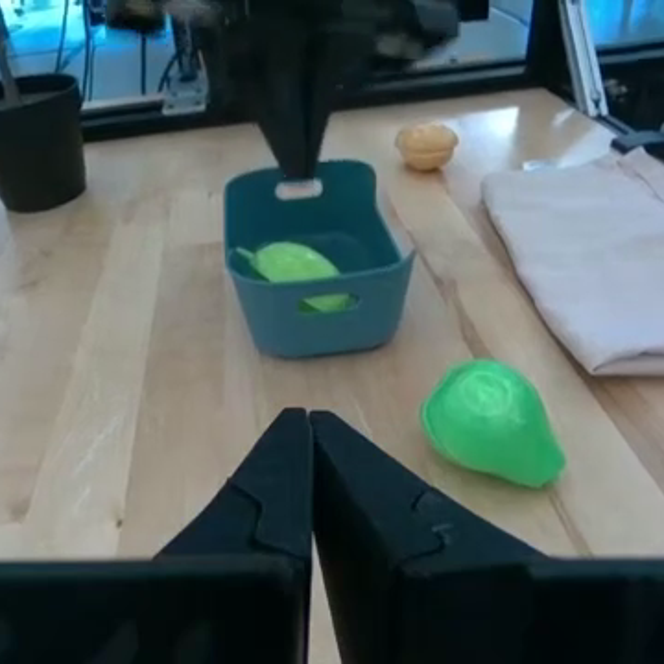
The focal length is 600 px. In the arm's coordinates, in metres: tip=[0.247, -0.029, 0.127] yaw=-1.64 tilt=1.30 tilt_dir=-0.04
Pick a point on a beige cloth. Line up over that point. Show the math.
Beige cloth: pixel (657, 303)
Spot straight below the gripper: below the image
Gap right in the image ≈ 0.198 m
Gap up in the image ≈ 0.202 m
Image right, in the arm's axes = (cos(yaw), sin(yaw)) = (cos(-1.64), sin(-1.64)) = (-0.069, -0.998)
Image up, in the arm's axes = (-sin(yaw), cos(yaw)) = (0.998, -0.069)
Move = gap right · image right + gap up · image up = 0.198 · (-0.069, -0.998) + 0.202 · (0.998, -0.069) = (0.188, -0.212) m
Goal = tip + move = (0.247, -0.029) + (0.188, -0.212) = (0.435, -0.241) m
Length of the move = √(0.188² + (-0.212)²) = 0.283 m
Lined up before the move (within 0.02 m)? 0.283 ≥ 0.02, so no
